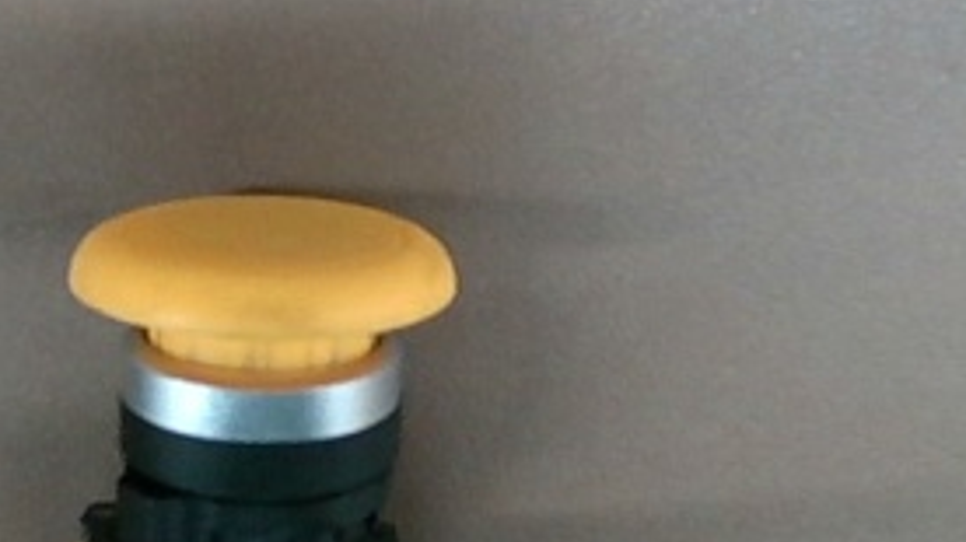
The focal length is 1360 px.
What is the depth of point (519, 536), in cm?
16.5
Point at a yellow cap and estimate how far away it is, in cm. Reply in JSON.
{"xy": [260, 281], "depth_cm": 13.5}
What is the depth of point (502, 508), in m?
0.164
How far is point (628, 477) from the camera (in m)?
0.163
